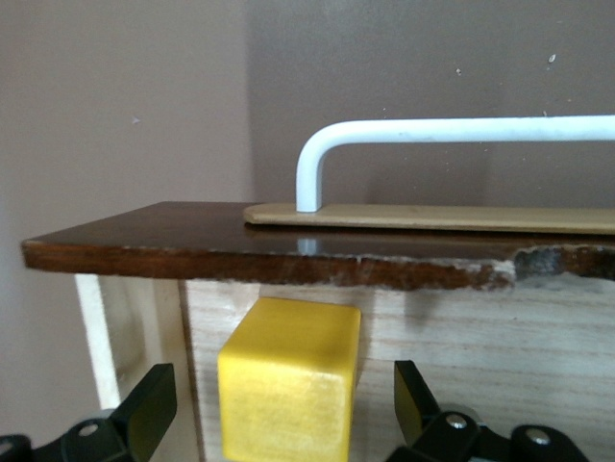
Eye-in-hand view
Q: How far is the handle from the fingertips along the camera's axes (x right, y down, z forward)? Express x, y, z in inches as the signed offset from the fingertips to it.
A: (3.4, -3.5, -2.3)
